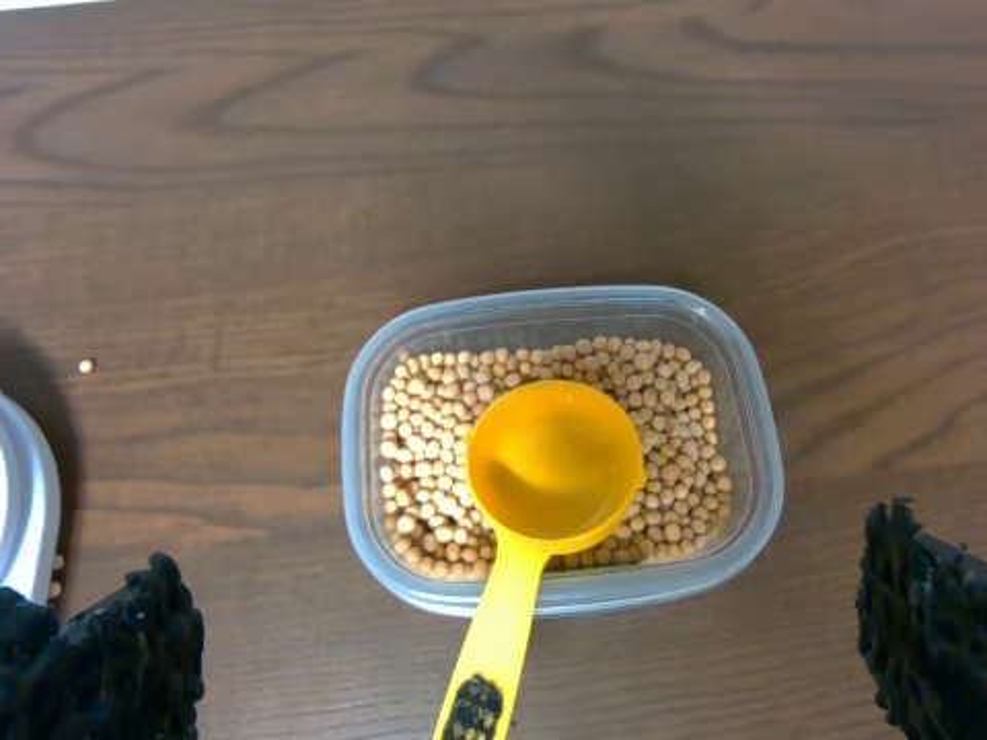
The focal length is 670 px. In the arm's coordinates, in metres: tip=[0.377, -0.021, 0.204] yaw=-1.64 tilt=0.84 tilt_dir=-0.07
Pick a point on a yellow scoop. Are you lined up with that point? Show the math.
Yellow scoop: at (558, 475)
Spot straight below the gripper: (506, 635)
Gap right in the picture ≈ 0.019 m
Gap up in the picture ≈ 0.056 m
Picture right, in the arm's axes = (cos(yaw), sin(yaw)) = (cos(-1.64), sin(-1.64)) = (-0.069, -0.998)
Picture up, in the arm's axes = (-sin(yaw), cos(yaw)) = (0.998, -0.069)
Move = gap right · picture right + gap up · picture up = 0.019 · (-0.069, -0.998) + 0.056 · (0.998, -0.069) = (0.055, -0.023) m
Goal = tip + move = (0.377, -0.021) + (0.055, -0.023) = (0.432, -0.044) m
Length of the move = √(0.055² + (-0.023)²) = 0.060 m
Lined up (within 0.02 m)? 0.060 ≥ 0.02, so no
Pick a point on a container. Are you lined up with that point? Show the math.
Container: at (531, 319)
Spot straight below the gripper: (506, 635)
Gap right in the picture ≈ 0.010 m
Gap up in the picture ≈ 0.119 m
Picture right, in the arm's axes = (cos(yaw), sin(yaw)) = (cos(-1.64), sin(-1.64)) = (-0.069, -0.998)
Picture up, in the arm's axes = (-sin(yaw), cos(yaw)) = (0.998, -0.069)
Move = gap right · picture right + gap up · picture up = 0.010 · (-0.069, -0.998) + 0.119 · (0.998, -0.069) = (0.118, -0.018) m
Goal = tip + move = (0.377, -0.021) + (0.118, -0.018) = (0.495, -0.039) m
Length of the move = √(0.118² + (-0.018)²) = 0.119 m
Lined up (within 0.02 m)? 0.119 ≥ 0.02, so no
